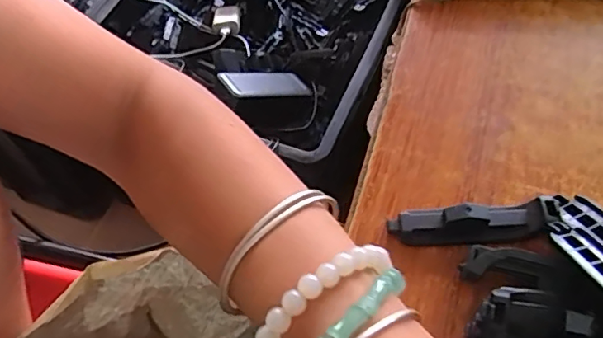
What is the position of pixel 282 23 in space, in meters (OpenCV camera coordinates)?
(-0.029, -0.228, 0.839)

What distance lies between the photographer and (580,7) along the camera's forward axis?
13.51 inches

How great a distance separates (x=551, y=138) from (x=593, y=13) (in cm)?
11.1

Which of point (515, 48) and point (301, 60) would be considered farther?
point (301, 60)

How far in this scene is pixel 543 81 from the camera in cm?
31.0

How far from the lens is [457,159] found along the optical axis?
0.921ft

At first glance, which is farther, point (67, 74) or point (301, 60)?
point (301, 60)

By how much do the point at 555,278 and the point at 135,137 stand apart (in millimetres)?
186

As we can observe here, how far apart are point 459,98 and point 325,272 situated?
0.172m

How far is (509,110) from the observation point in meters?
0.299

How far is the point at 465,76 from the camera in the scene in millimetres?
314

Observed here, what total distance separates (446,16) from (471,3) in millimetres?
20

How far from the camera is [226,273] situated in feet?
0.652

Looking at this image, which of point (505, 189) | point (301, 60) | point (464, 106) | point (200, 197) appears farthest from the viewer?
point (301, 60)

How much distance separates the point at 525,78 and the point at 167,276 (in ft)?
0.762

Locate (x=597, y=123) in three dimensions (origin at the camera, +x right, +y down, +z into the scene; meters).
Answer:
(0.164, -0.025, 0.297)

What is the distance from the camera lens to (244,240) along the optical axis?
7.63 inches

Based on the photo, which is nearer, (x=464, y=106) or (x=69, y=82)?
(x=69, y=82)

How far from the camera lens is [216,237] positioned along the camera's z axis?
19.9 centimetres

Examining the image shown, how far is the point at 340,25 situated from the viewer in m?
0.837

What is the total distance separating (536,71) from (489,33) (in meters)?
0.040

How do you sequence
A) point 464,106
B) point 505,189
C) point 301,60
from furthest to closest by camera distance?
point 301,60 > point 464,106 > point 505,189

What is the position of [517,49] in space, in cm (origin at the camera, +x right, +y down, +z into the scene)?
(13.0, -7.2, 32.3)
